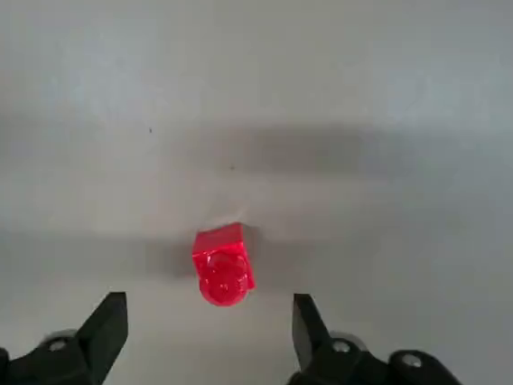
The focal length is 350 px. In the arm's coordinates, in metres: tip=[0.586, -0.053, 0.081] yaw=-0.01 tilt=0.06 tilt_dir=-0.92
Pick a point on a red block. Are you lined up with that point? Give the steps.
Red block: at (219, 248)
Going straight down, the gripper lands at: (213, 269)
Error right in the picture: about 0.004 m
Error up in the picture: about 0.008 m
Picture right, in the arm's axes = (cos(yaw), sin(yaw)) = (cos(-0.01), sin(-0.01)) = (1.000, -0.010)
Picture up, in the arm's axes = (-sin(yaw), cos(yaw)) = (0.010, 1.000)
Move = error right * picture right + error up * picture up = 0.004 * (1.000, -0.010) + 0.008 * (0.010, 1.000) = (0.004, 0.008) m
New position = tip + move = (0.586, -0.053) + (0.004, 0.008) = (0.590, -0.045) m
Length of the move = sqrt(0.004^2 + 0.008^2) = 0.009 m
Lined up (within 0.02 m)? 0.009 < 0.02, so yes
